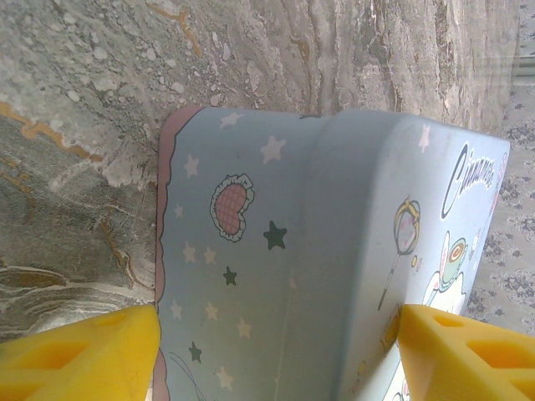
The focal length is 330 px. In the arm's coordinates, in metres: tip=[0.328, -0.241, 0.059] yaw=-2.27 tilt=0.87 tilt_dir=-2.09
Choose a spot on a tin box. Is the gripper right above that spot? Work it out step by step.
Tin box: pixel (275, 243)
Where the gripper would land: (276, 324)
Offset right in the picture ≈ -0.006 m
Offset up in the picture ≈ 0.029 m
Picture right, in the arm's axes = (cos(yaw), sin(yaw)) = (cos(-2.27), sin(-2.27)) = (-0.644, -0.765)
Picture up, in the arm's axes = (-sin(yaw), cos(yaw)) = (0.765, -0.644)
Move = offset right × picture right + offset up × picture up = -0.006 × (-0.644, -0.765) + 0.029 × (0.765, -0.644) = (0.026, -0.014) m
New position = tip + move = (0.328, -0.241) + (0.026, -0.014) = (0.354, -0.255) m
Distance to move = √(0.026² + (-0.014)²) = 0.030 m
Lined up (within 0.02 m)? 0.030 ≥ 0.02, so no
